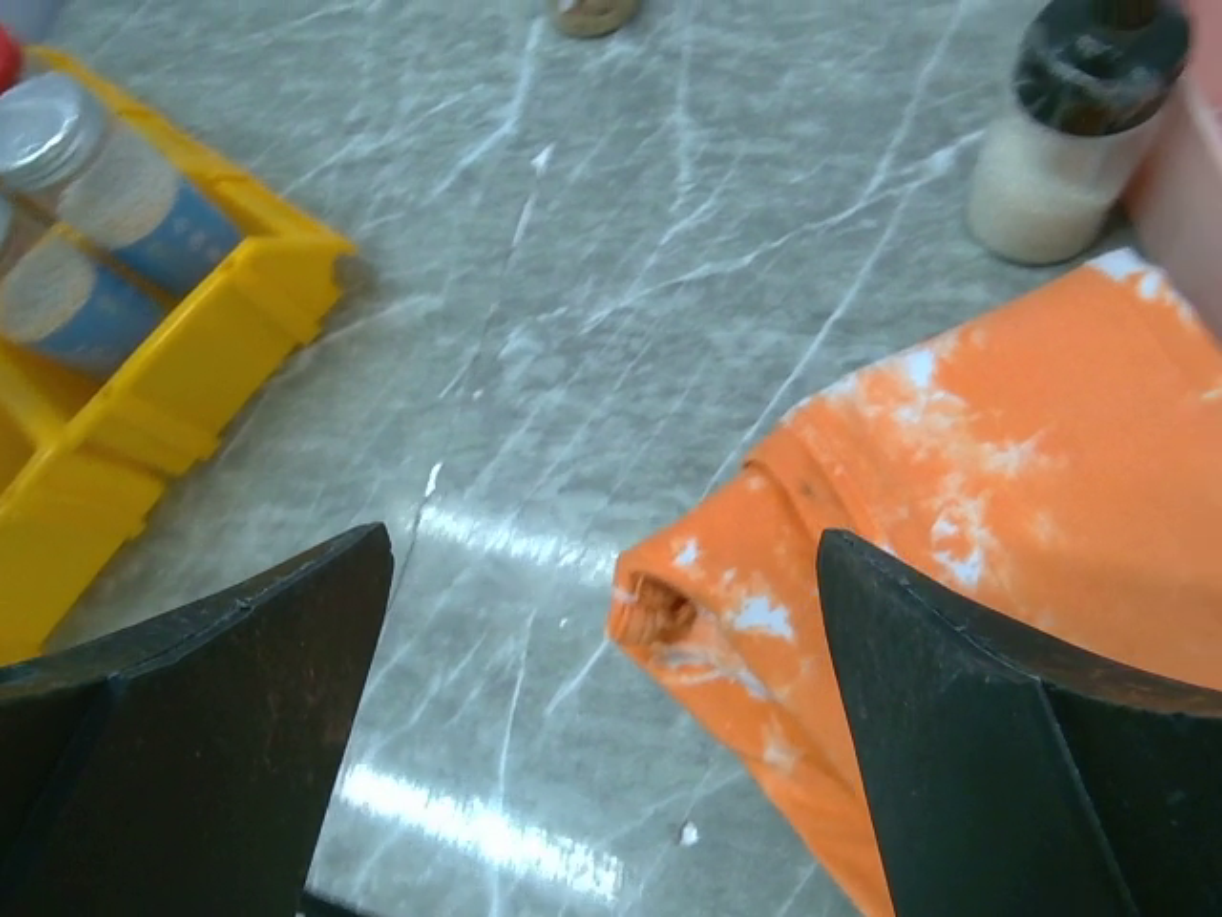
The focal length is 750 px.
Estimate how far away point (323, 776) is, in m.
0.12
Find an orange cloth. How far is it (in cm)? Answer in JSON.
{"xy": [1028, 457], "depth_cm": 30.2}
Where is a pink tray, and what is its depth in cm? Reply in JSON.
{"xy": [1173, 201], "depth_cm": 32.1}
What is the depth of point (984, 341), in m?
0.32
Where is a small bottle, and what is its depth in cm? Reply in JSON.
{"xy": [1100, 62], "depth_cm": 27.4}
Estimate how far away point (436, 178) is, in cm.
48.2
